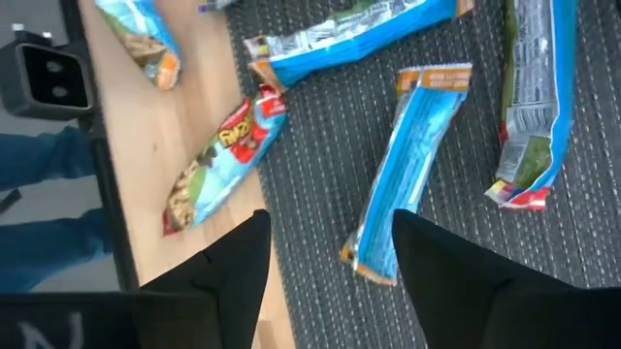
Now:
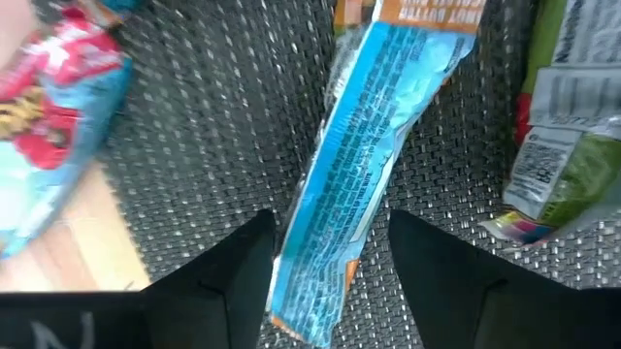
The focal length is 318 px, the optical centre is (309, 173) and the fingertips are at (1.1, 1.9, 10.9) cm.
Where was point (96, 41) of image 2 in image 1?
[278, 99]
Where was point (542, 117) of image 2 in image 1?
[513, 132]
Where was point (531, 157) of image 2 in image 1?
[507, 152]
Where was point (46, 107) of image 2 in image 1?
[252, 129]
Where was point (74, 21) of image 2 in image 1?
[268, 91]
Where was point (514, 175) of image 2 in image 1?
[500, 164]
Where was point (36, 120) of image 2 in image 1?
[243, 137]
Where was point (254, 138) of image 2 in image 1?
[350, 151]
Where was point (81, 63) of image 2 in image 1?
[272, 109]
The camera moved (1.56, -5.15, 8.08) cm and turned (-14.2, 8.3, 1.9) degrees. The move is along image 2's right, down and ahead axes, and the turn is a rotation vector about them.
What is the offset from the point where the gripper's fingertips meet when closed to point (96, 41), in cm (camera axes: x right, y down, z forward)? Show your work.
Same point in image 1: (278, 99)
Lens distortion: small
Without the rotation = (278, 99) rotated by (14.2, -8.3, -1.9) degrees = (221, 7)
Disparity in x = 221 - 96 = 125 px
Pixels from centre = 221 - 309 = -88 px
Depth = (focal length × move right - pixels from centre × move ahead) / disparity = (318 × 1.56 - (-88) × 8.08) / 125 = (496.08 - (-711.04)) / 125 = 1207.12 / 125 = 9.7 cm
Right of the camera = (x - centre x) × depth / focal length = (96 - 309) × 9.7 / 318 = -6.5 cm
Down from the camera = (y - centre y) × depth / focal length = (41 - 173) × 9.7 / 318 = -4.0 cm
Offset = (right, down, depth) - fingertips = (-6.5, -4.0, 9.7) - (1.1, 1.9, 10.9) = (-7.6, -5.9, -1.2) cm
Between the fingers? no
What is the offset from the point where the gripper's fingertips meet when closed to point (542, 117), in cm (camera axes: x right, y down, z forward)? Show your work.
Same point in image 1: (513, 132)
Lens distortion: small
Without the rotation = (513, 132) rotated by (14.2, -8.3, -1.9) degrees = (461, 48)
Disparity in x = 461 - 542 = -81 px
Pixels from centre = 461 - 309 = 152 px
Depth = (focal length × move right - pixels from centre × move ahead) / disparity = (318 × 1.56 - 152 × 8.08) / (-81) = (496.08 - 1228.16) / (-81) = -732.08 / (-81) = 9.0 cm
Right of the camera ≈ 6.8 cm
Down from the camera ≈ -1.6 cm
Offset = (right, down, depth) - fingertips = (6.8, -1.6, 9.0) - (1.1, 1.9, 10.9) = (5.7, -3.5, -1.9) cm
Between the fingers? no
